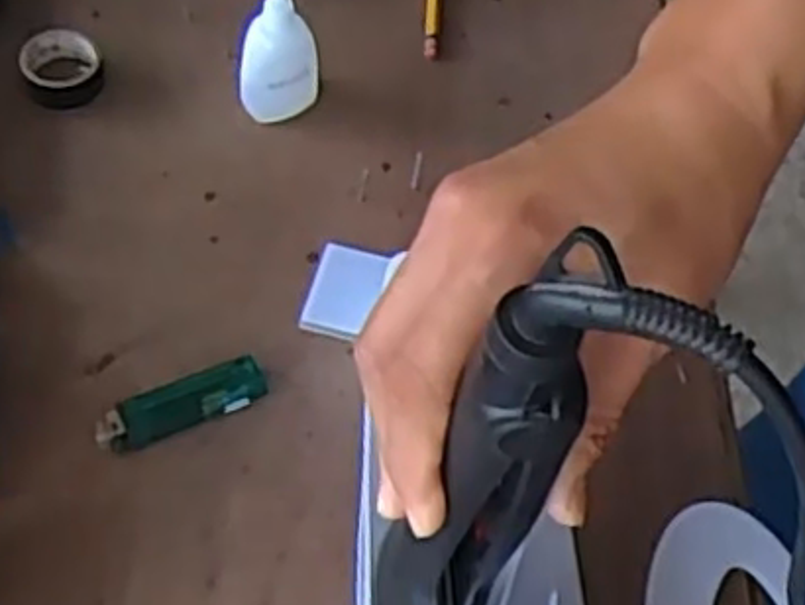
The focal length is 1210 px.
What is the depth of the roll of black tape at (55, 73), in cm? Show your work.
Endpoints: (18, 68), (104, 68)
True size ≈ 4.9 cm
Apparent size = 104 − 18 = 86 px
Distance from the camera = focal length × true size / apparent size = 1210 × 4.9 / 86 = 68.9 cm
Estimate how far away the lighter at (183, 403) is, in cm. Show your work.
Endpoints: (98, 439), (265, 373)
True size ≈ 8.5 cm
Apparent size = √((265 − 98)² + (439 − 373)²) = 180 px
Distance from the camera = focal length × true size / apparent size = 1210 × 8.5 / 180 = 57.1 cm
